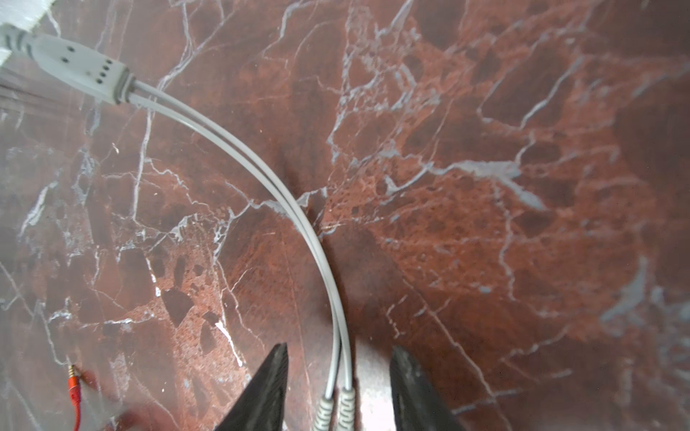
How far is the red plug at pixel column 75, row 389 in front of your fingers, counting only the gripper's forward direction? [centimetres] Close to 6.4cm.
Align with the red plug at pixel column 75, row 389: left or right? I'm going with left.
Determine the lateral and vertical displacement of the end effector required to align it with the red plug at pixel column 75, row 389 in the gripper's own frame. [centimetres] It's 22.1cm to the left and 12.9cm down in the gripper's frame.
